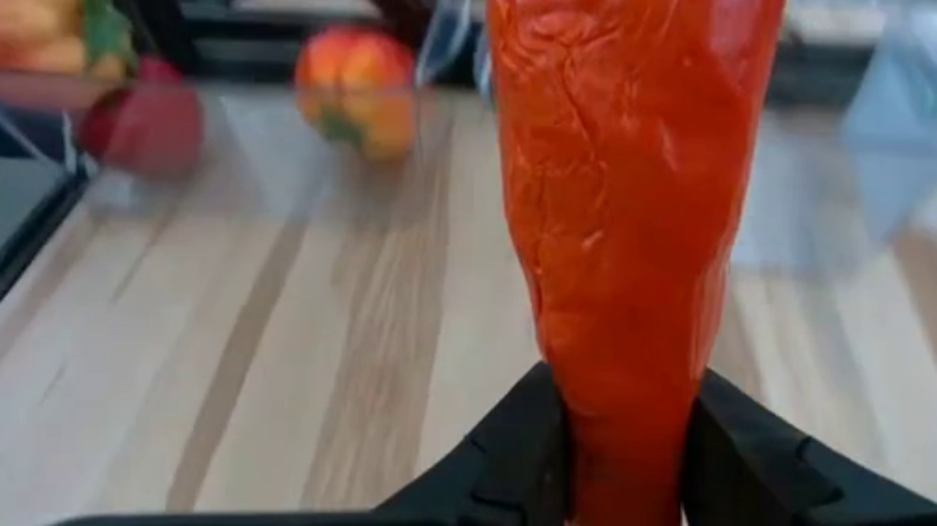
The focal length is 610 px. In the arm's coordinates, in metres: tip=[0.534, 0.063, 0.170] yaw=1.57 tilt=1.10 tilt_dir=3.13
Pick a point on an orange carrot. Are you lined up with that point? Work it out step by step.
Orange carrot: at (633, 28)
Going straight down, the gripper lands at: (617, 389)
Error right in the picture ~ -0.004 m
Error up in the picture ~ 0.004 m
Picture right, in the arm's axes = (cos(yaw), sin(yaw)) = (cos(1.57), sin(1.57)) = (0.001, 1.000)
Picture up, in the arm's axes = (-sin(yaw), cos(yaw)) = (-1.000, 0.001)
Move = error right * picture right + error up * picture up = -0.004 * (0.001, 1.000) + 0.004 * (-1.000, 0.001) = (-0.004, -0.004) m
New position = tip + move = (0.534, 0.063) + (-0.004, -0.004) = (0.530, 0.059) m
Distance to move = sqrt((-0.004)**2 + (-0.004)**2) = 0.006 m
Lined up (within 0.02 m)? 0.006 < 0.02, so yes
